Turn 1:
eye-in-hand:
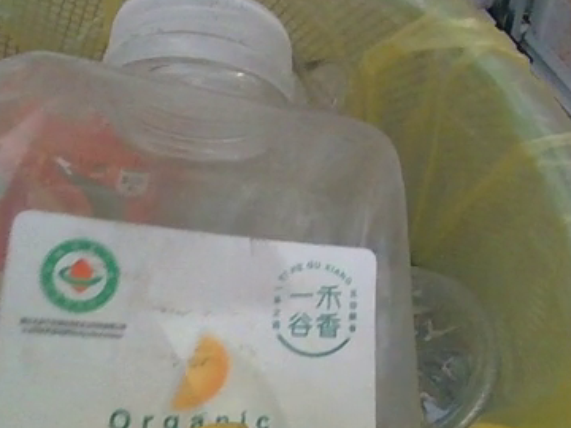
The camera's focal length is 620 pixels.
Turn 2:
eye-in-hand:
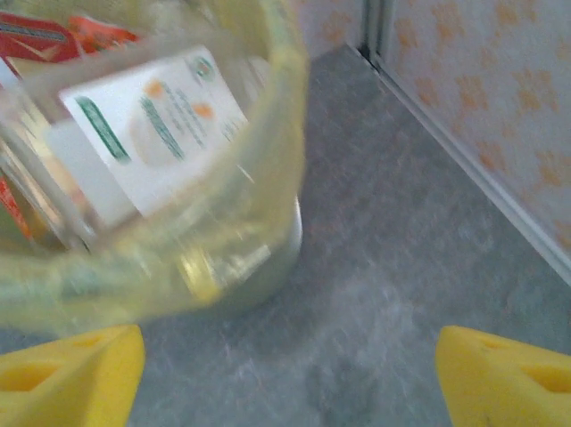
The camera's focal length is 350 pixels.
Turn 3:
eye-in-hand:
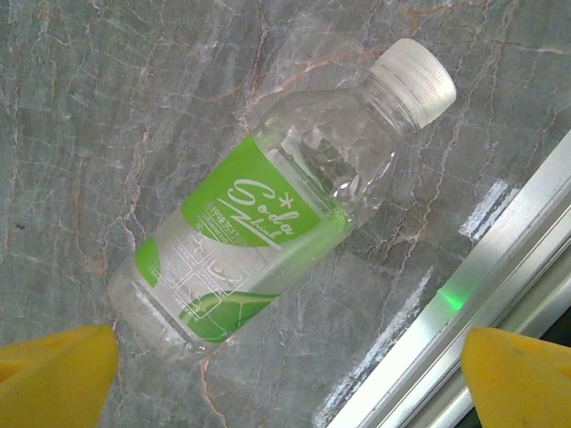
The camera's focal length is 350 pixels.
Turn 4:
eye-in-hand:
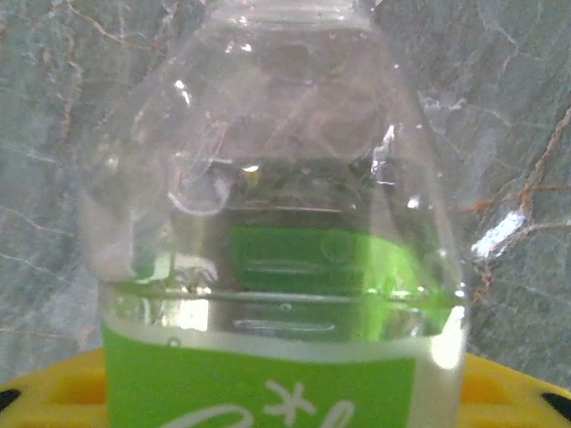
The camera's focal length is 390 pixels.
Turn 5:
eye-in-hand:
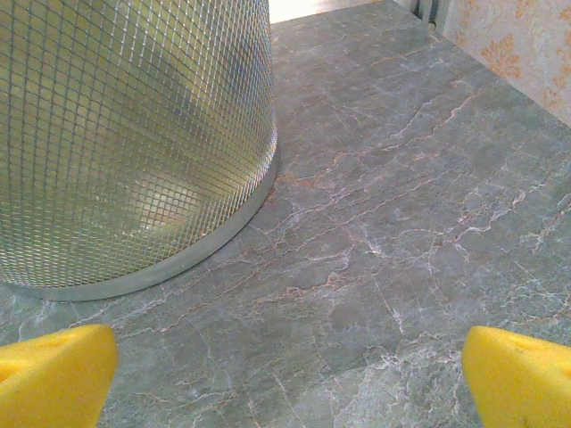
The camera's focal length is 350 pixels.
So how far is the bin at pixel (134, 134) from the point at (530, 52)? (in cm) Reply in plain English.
Measured point to point, the bin at pixel (134, 134) and the point at (530, 52) are 36.4cm apart.
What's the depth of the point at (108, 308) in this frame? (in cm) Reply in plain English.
In this image, the depth of the point at (108, 308) is roughly 18.5cm.
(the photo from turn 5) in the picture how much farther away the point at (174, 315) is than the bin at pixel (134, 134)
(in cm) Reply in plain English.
Along the optical axis, the point at (174, 315) is offset behind the bin at pixel (134, 134) by 4.8cm.
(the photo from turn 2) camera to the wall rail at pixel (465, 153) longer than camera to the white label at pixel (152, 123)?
yes
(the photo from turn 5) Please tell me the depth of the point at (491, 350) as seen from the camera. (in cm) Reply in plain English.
The point at (491, 350) lies at roughly 8.3cm from the camera.
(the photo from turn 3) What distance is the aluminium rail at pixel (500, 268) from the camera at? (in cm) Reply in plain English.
As far as I can tell, the aluminium rail at pixel (500, 268) is 16.6cm from the camera.
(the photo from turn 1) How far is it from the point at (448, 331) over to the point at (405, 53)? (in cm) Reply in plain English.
Taking depth into account, the point at (448, 331) and the point at (405, 53) are 9.6cm apart.
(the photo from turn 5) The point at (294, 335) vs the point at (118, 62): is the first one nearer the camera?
no
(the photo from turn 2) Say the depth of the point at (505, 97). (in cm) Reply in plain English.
The camera's distance to the point at (505, 97) comes out to 40.2cm.
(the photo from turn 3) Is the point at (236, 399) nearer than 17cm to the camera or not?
no
